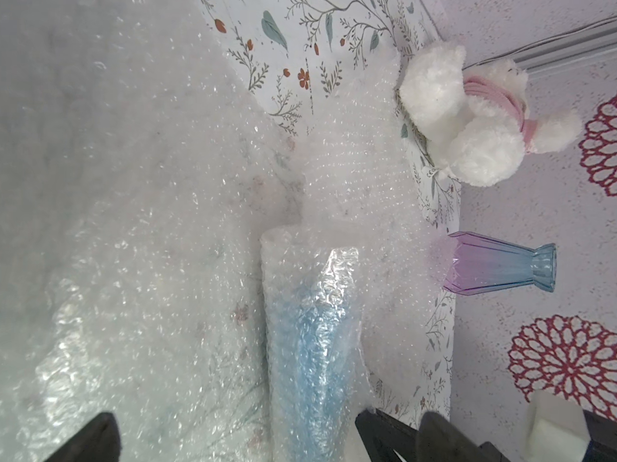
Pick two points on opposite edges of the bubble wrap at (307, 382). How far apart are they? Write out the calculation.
Real size ≈ 7.1 cm
Edges: (270, 385), (366, 379)
Size in the image = √((366 - 270)² + (385 - 379)²) = 96 px
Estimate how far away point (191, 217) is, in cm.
20.4
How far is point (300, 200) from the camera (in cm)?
27.6
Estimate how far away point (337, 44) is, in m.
0.312
